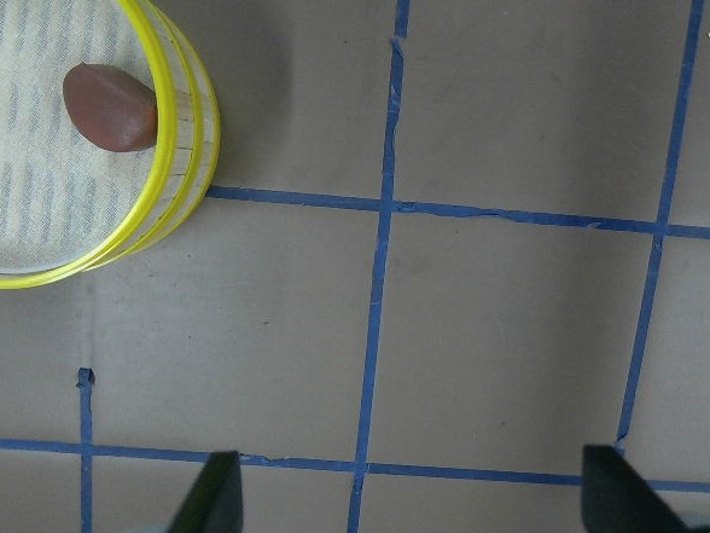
Has the point at [690, 91] got more than 11 in of space between it and the camera? True or false? true
Compute the depth of the point at [446, 366] in camera coordinates. Measure in inches. A rough figure will do. 19
Find the depth of the point at [261, 190]. Measure in inches. A rough figure will do. 18
the camera and the point at [106, 513] more than 9 in apart? True or false? true
what depth is the point at [570, 191] at
Measure in inches. A rough figure will do. 18
From the camera, how far is the point at [680, 122] (inches)? A rough figure will do. 18
Kindly provide the distance between the point at [106, 513] and the point at [339, 447]. Measure in inches. A rough figure will do. 9
Using depth, how far is the point at [261, 190] from the point at [570, 191] (inches)? A rough figure will do. 10
